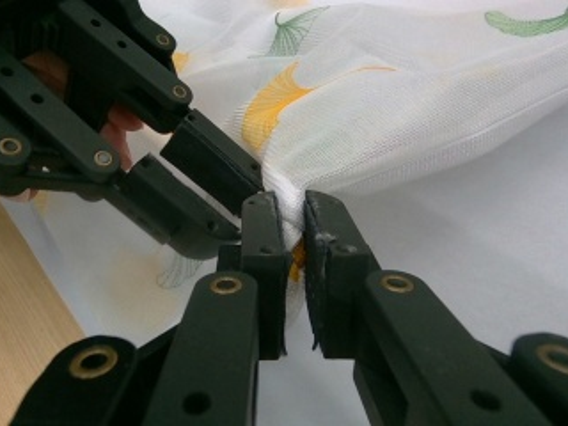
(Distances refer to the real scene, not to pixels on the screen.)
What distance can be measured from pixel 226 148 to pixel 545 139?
0.136 metres

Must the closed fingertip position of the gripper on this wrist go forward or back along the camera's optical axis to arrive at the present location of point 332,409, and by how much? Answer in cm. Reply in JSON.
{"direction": "forward", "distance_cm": 2.7}

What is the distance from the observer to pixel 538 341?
61mm

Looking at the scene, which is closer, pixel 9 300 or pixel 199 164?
pixel 199 164

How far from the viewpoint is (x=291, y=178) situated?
11.2 centimetres

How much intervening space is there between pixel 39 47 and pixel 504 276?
184 mm

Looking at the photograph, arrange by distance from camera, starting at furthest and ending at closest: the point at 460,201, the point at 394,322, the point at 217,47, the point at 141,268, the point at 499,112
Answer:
the point at 217,47, the point at 141,268, the point at 460,201, the point at 499,112, the point at 394,322

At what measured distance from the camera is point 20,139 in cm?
10.1

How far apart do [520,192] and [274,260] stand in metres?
0.130

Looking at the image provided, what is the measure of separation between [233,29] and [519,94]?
0.169m

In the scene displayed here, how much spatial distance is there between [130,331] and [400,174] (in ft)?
0.451

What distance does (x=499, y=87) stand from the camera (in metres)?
0.133

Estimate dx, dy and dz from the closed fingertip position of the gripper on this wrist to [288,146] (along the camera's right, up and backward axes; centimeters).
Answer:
(-0.3, 2.7, -0.8)

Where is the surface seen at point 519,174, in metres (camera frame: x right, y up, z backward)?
(0.097, 0.016, -0.163)

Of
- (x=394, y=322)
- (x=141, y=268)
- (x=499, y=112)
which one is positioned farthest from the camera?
(x=141, y=268)

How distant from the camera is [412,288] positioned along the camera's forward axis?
0.231 ft

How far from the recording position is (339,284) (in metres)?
0.077

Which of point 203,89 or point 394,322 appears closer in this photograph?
point 394,322

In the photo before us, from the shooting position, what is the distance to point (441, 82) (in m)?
0.127

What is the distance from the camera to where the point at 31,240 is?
221 millimetres

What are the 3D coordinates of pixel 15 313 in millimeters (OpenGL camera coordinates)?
(-152, -57, -210)

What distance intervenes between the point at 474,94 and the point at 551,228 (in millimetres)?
63

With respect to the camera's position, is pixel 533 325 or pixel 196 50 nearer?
pixel 533 325

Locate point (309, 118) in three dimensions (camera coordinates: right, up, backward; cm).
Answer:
(0.8, 3.1, -12.6)

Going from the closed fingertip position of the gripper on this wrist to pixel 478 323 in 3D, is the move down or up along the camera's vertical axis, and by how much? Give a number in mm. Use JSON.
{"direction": "down", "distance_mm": 34}

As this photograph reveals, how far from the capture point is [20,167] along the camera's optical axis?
100 mm

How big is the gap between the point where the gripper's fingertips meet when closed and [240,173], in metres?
0.029
